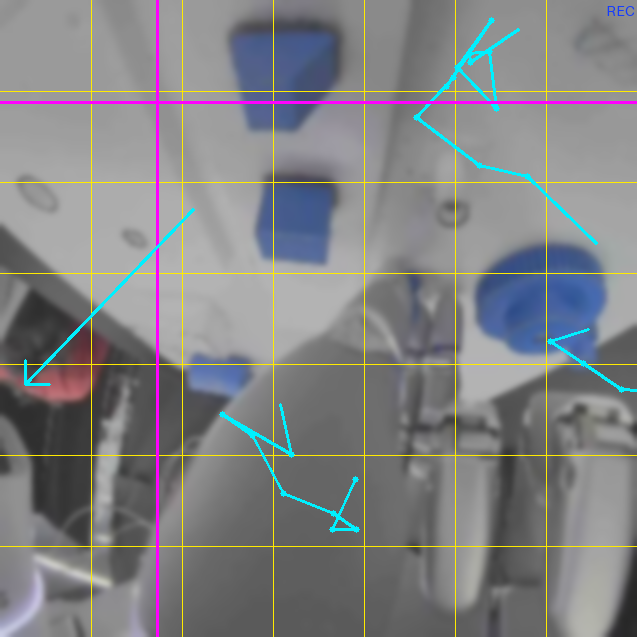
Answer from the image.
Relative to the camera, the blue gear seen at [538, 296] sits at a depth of 0.099 m.
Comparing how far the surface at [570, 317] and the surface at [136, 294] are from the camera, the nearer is the surface at [570, 317].
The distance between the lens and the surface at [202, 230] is 0.113 m.
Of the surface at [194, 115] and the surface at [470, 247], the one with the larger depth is the surface at [470, 247].
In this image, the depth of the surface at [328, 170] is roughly 0.084 m.
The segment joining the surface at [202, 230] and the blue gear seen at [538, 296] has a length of 0.140 m.
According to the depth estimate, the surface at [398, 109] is 0.071 m from the camera.
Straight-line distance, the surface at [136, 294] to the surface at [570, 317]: 0.247 m.
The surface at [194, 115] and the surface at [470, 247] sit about 0.108 m from each other.
